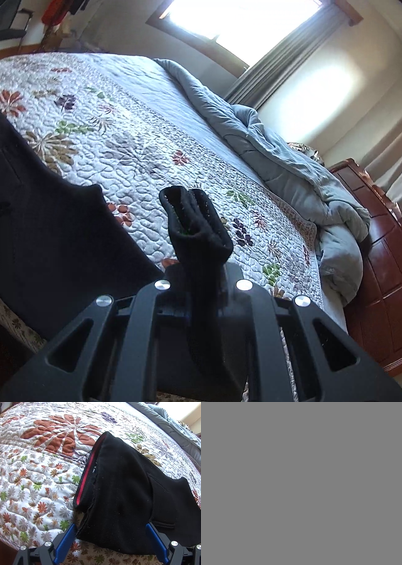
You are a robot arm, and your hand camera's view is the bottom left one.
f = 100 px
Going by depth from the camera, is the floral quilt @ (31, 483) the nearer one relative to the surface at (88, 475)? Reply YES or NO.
YES

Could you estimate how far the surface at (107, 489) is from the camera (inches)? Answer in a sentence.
Looking through the camera, the surface at (107, 489) is about 4.2 in away.

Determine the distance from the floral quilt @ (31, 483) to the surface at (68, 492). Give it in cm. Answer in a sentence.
Measured point to point, the floral quilt @ (31, 483) and the surface at (68, 492) are 5.8 cm apart.

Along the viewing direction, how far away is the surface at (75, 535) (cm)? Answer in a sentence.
The surface at (75, 535) sits 9.8 cm from the camera.

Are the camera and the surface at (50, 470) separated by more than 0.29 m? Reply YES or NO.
NO

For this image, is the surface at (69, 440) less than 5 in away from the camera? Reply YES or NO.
NO

